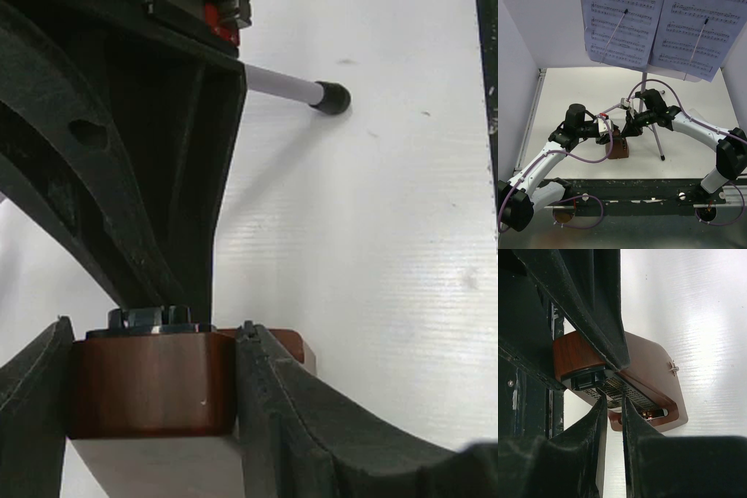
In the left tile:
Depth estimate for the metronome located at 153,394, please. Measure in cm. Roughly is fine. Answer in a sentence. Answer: The metronome located at 153,394 lies at roughly 13 cm from the camera.
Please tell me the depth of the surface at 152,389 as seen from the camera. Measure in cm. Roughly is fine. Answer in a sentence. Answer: The z-distance from the camera to the surface at 152,389 is 13 cm.
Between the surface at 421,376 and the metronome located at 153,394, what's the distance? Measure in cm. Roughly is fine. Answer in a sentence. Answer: Measured point to point, the surface at 421,376 and the metronome located at 153,394 are 23 cm apart.
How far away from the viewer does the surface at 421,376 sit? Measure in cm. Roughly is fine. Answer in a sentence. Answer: The z-distance from the camera to the surface at 421,376 is 32 cm.
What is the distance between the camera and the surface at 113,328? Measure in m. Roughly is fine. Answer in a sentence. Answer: Relative to the camera, the surface at 113,328 sits at a depth of 0.14 m.
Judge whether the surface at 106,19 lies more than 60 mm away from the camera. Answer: Yes
